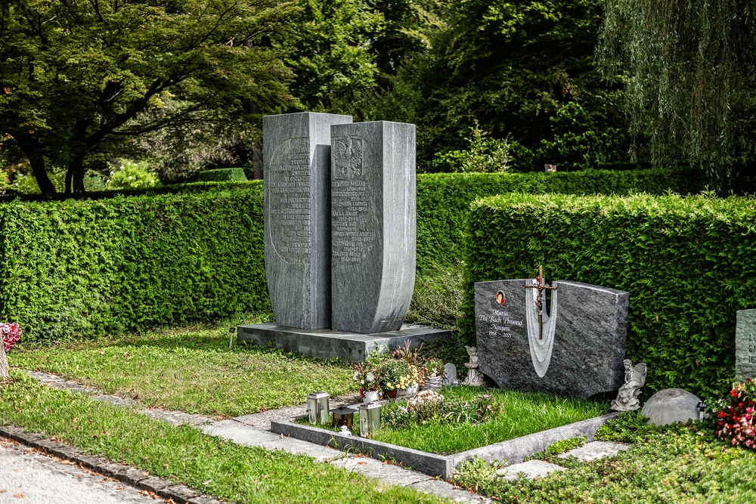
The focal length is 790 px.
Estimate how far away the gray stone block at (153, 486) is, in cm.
564.8
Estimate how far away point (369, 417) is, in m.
6.613
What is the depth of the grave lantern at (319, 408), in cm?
713.3
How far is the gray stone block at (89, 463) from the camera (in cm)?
618.4
